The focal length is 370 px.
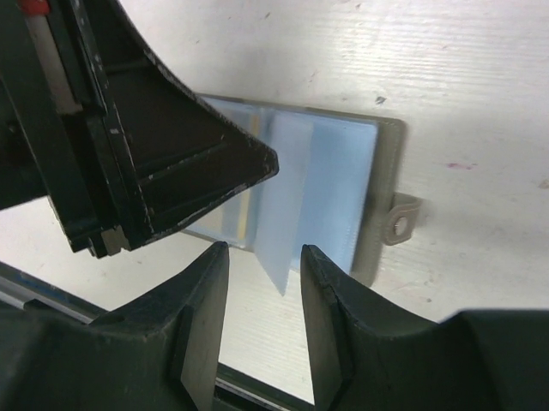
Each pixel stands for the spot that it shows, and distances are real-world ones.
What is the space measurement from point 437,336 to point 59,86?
11.9 centimetres

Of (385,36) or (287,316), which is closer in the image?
(385,36)

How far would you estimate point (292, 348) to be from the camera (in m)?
0.27

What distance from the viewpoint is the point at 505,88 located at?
0.18 m

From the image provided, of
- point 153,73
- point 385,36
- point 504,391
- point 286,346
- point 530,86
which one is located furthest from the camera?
point 286,346

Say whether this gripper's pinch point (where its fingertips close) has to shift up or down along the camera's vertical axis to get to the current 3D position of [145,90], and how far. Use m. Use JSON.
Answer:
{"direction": "up", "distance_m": 0.060}

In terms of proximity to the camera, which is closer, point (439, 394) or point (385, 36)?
point (439, 394)

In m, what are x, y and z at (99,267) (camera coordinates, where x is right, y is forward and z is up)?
(-0.161, 0.340, -0.057)

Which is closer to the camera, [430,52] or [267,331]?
[430,52]

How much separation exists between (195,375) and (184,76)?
0.729 feet

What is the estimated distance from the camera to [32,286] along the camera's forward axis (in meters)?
0.39

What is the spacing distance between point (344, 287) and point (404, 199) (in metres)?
0.14

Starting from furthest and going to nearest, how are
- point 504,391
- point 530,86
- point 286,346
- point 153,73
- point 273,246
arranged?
point 286,346 → point 273,246 → point 530,86 → point 153,73 → point 504,391

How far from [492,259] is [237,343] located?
0.19 metres

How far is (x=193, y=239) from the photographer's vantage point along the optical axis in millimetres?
287

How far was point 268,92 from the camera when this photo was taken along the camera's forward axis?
0.24 meters

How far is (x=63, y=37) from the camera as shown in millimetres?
108

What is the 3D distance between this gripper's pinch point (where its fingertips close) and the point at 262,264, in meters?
0.12

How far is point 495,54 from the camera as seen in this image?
7.23 inches

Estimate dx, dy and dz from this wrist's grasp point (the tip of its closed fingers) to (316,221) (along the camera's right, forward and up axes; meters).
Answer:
(0.030, 0.079, 0.008)

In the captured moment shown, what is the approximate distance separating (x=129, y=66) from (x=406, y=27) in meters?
0.14

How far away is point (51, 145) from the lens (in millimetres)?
106

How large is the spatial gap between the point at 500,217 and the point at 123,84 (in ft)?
0.64

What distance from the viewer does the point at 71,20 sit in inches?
4.21

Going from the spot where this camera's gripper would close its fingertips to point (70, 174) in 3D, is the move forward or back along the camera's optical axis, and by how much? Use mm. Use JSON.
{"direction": "back", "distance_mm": 38}

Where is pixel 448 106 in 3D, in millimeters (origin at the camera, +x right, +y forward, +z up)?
(92, 198, 53)

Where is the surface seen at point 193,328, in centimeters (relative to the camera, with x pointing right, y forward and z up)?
(-1.7, 7.7, -2.6)
